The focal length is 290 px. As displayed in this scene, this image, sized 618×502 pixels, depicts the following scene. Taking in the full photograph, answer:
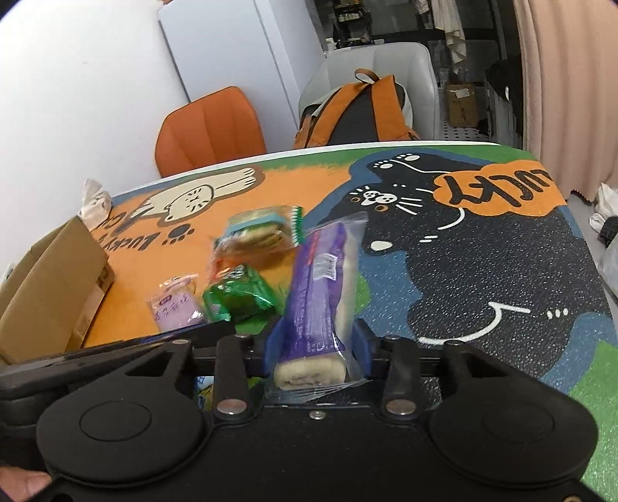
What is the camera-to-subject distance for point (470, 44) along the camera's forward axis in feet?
6.525

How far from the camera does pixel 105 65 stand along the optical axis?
70.7 cm

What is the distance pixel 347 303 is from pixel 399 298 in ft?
0.215

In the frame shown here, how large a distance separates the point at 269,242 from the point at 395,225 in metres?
0.110

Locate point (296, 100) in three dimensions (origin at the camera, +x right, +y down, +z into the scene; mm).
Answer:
(-81, -593, 1005)

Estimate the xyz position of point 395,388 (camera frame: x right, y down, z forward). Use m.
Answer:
(0.019, 0.033, 0.064)

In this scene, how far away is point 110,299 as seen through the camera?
28.5 cm

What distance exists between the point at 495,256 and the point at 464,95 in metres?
2.654

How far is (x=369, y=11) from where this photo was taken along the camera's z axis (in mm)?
2131

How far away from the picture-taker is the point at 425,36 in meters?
2.147

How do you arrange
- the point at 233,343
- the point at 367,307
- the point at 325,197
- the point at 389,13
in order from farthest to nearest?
the point at 389,13 → the point at 325,197 → the point at 367,307 → the point at 233,343

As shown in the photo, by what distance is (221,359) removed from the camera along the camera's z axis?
3.09 inches

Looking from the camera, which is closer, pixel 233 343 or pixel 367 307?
pixel 233 343

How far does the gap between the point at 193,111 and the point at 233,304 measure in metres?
1.155

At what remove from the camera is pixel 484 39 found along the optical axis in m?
1.891

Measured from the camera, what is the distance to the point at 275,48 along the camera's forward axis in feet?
2.848

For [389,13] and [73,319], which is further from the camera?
[389,13]
